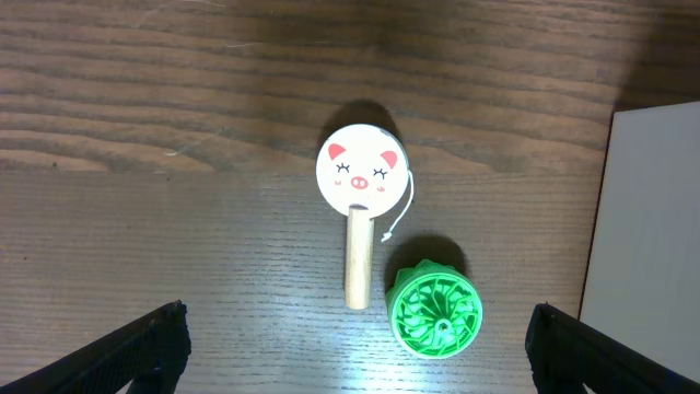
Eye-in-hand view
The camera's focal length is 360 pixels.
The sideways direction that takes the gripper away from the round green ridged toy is left.
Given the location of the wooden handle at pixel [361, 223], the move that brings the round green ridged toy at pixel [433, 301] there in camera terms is 1.5 inches left, 1.6 inches up and 0.0 inches forward.
